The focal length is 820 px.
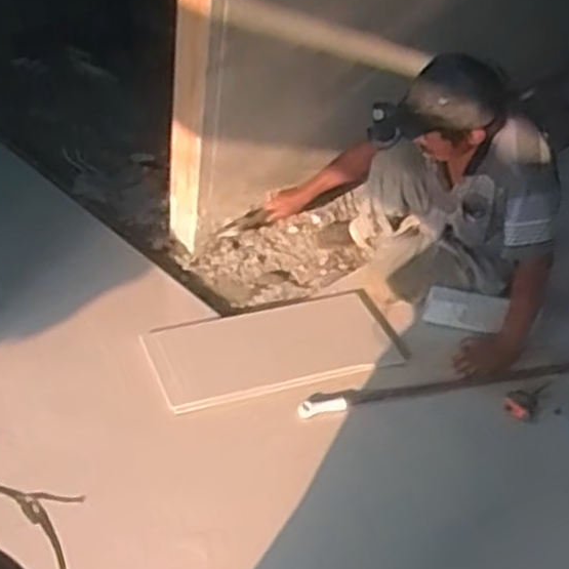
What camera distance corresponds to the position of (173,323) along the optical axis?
6.594ft

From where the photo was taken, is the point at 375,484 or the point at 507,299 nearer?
the point at 375,484

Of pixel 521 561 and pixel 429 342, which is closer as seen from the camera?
pixel 521 561

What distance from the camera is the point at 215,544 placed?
1.593 meters

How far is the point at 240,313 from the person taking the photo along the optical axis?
6.838ft

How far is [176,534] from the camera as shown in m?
1.584

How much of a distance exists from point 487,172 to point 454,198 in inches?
5.01

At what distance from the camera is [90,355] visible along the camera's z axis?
1.844 m

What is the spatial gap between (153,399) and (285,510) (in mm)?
387

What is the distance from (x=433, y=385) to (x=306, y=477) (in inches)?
16.40

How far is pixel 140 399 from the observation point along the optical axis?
70.81 inches

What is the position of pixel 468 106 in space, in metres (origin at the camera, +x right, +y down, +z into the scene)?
(0.388, -0.373, 1.769)

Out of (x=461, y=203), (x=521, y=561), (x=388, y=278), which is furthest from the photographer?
(x=388, y=278)

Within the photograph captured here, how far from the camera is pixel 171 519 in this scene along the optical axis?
1.602 m

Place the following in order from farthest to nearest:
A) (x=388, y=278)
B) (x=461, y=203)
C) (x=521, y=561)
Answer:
(x=388, y=278)
(x=461, y=203)
(x=521, y=561)

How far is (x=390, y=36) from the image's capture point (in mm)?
2307

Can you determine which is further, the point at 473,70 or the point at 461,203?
the point at 461,203

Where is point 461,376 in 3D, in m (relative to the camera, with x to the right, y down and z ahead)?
(0.429, 0.226, 1.969)

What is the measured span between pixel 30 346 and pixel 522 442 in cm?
115.6

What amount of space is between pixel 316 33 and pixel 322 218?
536mm

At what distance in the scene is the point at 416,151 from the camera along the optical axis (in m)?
1.899

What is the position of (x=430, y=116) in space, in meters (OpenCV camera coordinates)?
(0.314, -0.359, 1.803)

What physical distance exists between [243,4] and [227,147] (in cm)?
39.1
